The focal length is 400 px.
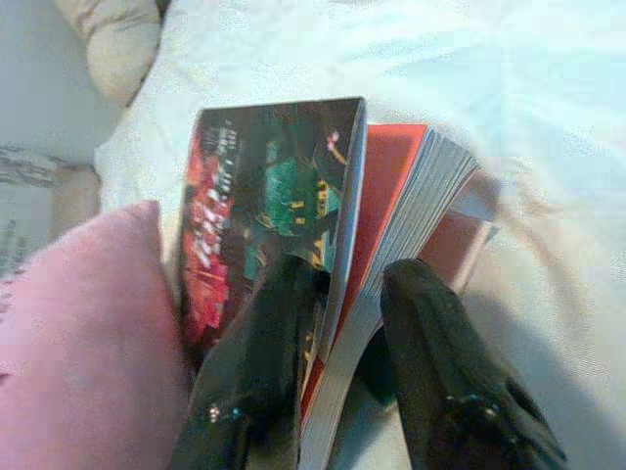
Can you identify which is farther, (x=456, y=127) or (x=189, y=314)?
(x=189, y=314)

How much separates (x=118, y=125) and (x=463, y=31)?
844mm

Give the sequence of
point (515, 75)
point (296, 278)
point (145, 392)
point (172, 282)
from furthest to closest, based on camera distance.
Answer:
1. point (172, 282)
2. point (145, 392)
3. point (515, 75)
4. point (296, 278)

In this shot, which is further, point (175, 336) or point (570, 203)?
point (175, 336)

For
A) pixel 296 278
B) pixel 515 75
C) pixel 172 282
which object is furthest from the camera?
pixel 172 282

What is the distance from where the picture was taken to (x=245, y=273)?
0.171 m

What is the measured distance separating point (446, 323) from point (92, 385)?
15.9cm

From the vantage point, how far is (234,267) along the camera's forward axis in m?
0.182

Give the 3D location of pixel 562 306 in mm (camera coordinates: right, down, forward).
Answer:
(58, 17, 94)

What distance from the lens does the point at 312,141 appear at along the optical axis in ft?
0.436

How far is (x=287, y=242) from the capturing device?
0.142m

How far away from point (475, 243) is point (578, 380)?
0.044 m

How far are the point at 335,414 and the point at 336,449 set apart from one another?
21mm

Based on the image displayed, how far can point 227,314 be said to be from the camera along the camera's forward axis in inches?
7.14

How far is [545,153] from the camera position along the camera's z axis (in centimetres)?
10.7

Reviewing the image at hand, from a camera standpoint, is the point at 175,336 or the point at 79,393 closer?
the point at 79,393

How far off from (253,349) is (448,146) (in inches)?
3.07

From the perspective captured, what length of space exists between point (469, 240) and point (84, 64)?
106.6cm

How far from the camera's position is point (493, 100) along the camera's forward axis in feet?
0.408

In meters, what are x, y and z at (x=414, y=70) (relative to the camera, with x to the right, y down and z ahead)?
(0.037, -0.065, 0.154)

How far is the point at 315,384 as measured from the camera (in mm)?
118

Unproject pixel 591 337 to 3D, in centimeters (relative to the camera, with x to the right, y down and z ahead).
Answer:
(6.0, 2.2, 8.7)

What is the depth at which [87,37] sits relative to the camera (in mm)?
794
